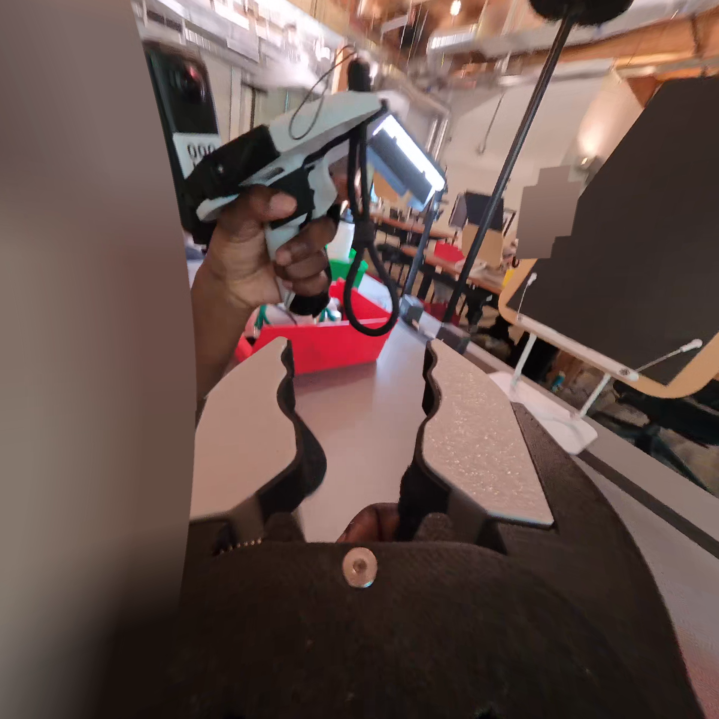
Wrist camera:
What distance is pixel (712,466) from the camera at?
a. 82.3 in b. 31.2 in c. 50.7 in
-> a
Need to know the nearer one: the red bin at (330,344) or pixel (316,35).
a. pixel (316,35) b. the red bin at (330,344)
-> b
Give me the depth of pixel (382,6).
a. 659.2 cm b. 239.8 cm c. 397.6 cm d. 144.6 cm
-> c
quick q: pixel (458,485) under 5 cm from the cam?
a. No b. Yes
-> a
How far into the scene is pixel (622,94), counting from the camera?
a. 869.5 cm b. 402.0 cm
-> b
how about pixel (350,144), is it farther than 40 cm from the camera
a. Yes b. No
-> b
